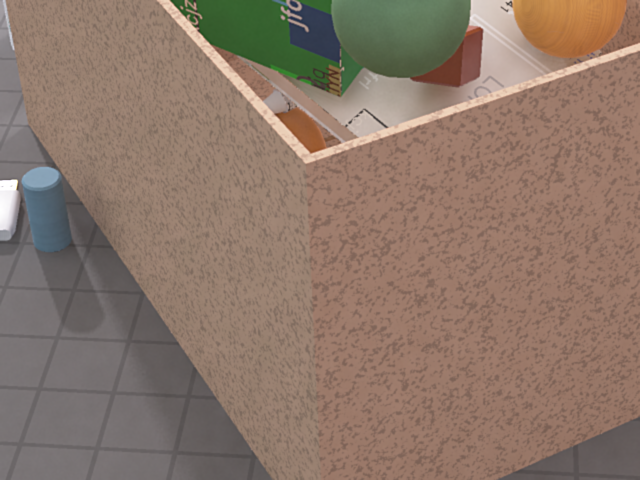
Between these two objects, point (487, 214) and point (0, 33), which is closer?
point (487, 214)

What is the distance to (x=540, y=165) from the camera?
623mm

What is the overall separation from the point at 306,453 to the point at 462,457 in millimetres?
80

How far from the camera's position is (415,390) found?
0.66 m

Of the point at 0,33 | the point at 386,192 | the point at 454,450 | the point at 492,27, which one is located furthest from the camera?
the point at 0,33

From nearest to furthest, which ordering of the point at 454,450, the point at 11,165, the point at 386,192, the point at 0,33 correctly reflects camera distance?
the point at 386,192, the point at 454,450, the point at 11,165, the point at 0,33

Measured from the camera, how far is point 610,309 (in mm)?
699

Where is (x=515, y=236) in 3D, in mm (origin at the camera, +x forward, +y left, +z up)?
(640, -81, 1)

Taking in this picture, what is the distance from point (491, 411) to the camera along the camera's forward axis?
2.294ft

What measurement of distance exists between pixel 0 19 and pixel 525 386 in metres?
0.54

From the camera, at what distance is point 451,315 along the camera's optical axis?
0.65 meters

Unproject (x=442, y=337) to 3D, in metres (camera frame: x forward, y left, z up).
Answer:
(0.653, -0.052, -0.041)

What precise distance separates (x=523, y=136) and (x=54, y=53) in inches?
13.40

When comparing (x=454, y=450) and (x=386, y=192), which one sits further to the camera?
(x=454, y=450)

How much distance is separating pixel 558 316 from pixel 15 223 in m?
0.35

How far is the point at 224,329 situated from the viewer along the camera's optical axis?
72.7 centimetres

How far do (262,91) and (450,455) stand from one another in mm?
361

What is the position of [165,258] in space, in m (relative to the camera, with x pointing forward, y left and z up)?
(0.782, 0.078, -0.009)

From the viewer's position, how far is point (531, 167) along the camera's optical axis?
621 mm

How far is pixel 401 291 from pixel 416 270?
1.1 cm

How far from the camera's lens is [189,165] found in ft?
2.27

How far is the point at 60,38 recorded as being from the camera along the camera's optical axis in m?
0.83
